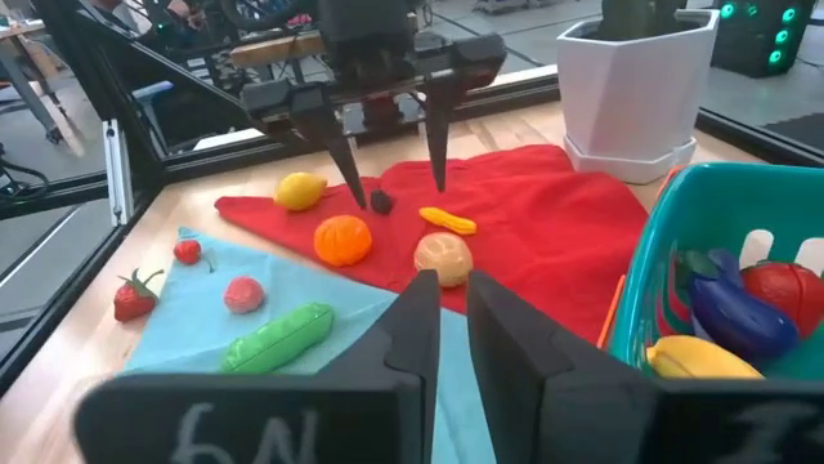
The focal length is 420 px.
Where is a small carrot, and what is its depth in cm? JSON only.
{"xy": [448, 221], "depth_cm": 40.5}
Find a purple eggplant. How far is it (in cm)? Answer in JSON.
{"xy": [728, 309], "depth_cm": 23.6}
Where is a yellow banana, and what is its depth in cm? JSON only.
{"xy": [695, 355], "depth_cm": 22.1}
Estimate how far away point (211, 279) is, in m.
0.41
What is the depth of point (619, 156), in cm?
42.0
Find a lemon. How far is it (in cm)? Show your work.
Location: (300, 191)
Edges: (274, 191), (325, 191)
Apparent span = 325 - 274 = 51 px
Actual span ~ 5.6 cm
Distance = focal length * actual span / apparent span = 420 * 5.6 / 51 = 46.1 cm
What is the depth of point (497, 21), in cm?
486.3
